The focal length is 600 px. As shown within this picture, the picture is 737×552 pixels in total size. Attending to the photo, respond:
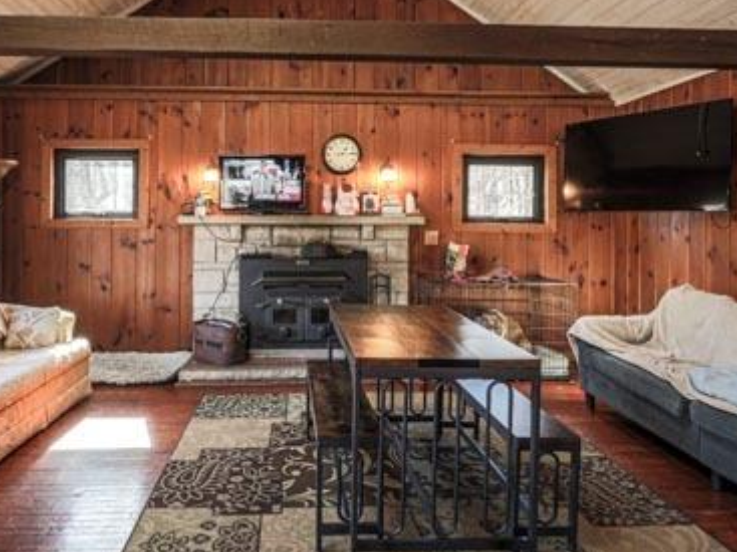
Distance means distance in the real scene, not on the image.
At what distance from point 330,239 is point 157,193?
5.55 feet

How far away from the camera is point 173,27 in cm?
318

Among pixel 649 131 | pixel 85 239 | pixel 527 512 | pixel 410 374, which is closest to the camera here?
pixel 410 374

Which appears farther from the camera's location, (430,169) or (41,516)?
(430,169)

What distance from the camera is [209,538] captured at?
2.63 meters

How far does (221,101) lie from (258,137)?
48cm

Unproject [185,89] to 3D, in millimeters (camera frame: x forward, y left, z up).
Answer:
(5373, 1705, 1740)

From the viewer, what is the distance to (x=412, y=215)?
18.5ft

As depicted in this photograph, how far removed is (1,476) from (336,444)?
1.94 meters

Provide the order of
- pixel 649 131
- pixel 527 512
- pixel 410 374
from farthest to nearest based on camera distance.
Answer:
pixel 649 131
pixel 527 512
pixel 410 374

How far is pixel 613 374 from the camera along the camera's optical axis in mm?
4084

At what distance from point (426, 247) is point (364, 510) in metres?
3.33

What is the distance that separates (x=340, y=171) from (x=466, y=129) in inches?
51.0

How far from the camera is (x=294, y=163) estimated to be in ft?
18.2

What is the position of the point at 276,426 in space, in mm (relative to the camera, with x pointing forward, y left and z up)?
(3975, 610, -962)

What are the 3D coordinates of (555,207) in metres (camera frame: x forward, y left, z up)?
(5.98, -1.80, 0.68)

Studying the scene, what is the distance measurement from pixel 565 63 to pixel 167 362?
3.95 meters

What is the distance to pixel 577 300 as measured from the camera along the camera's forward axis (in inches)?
239

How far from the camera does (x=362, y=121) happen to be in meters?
5.68

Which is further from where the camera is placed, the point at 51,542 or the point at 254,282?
the point at 254,282

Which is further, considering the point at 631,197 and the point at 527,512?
the point at 631,197

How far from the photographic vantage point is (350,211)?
565 cm

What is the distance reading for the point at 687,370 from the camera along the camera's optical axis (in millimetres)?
3765
